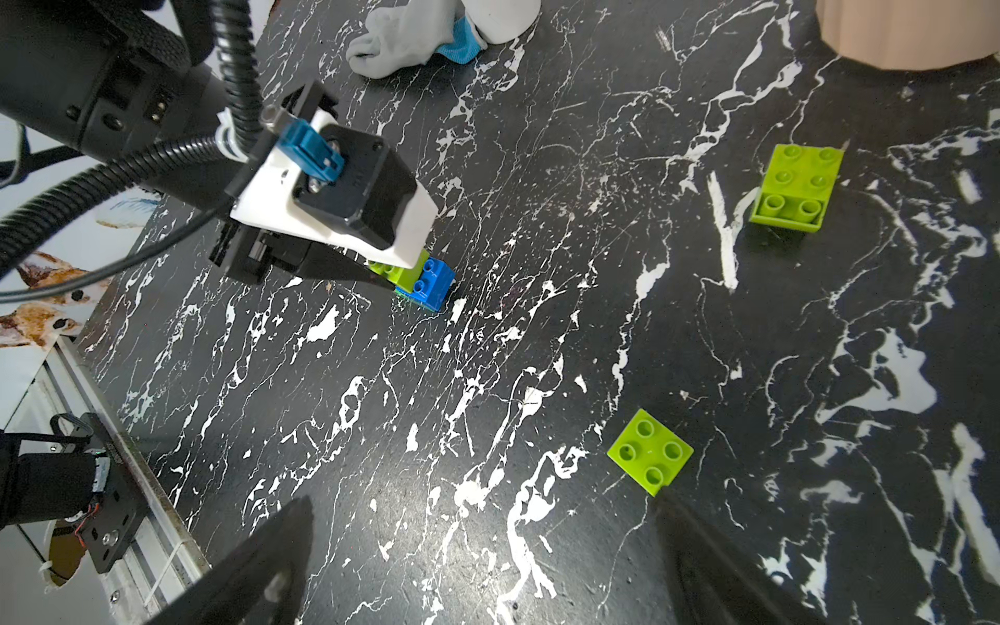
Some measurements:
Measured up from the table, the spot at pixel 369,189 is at 16.8 centimetres.
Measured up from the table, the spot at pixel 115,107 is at 20.5 centimetres.
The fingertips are 14.4 centimetres off the table.
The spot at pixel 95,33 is 21.6 centimetres above the table.
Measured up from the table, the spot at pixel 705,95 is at 0.0 centimetres.
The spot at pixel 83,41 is 21.8 centimetres above the table.
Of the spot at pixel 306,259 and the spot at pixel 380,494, the spot at pixel 306,259 is higher.
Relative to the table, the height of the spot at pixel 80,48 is 21.8 centimetres.
